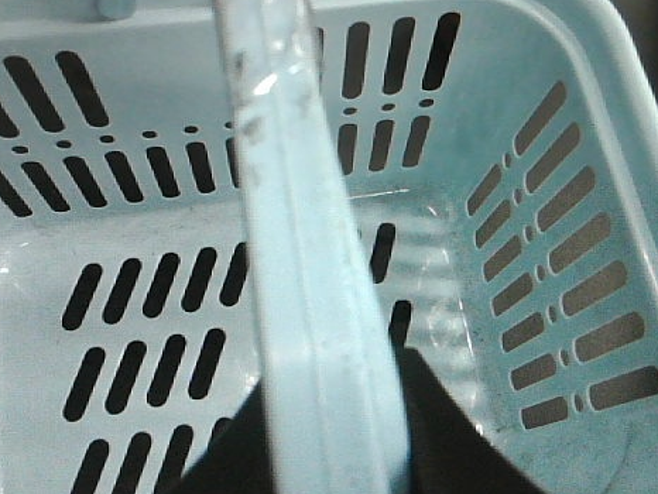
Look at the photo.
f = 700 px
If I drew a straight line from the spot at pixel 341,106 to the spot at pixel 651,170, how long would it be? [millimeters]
123 mm
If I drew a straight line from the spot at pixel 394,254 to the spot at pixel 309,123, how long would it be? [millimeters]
264 mm
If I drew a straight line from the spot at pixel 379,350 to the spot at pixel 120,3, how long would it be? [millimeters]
161 mm
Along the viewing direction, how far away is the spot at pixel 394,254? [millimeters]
356 mm
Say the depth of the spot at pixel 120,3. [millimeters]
207 mm
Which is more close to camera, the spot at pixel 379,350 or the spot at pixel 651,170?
the spot at pixel 379,350
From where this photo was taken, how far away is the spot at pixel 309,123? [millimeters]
96 mm
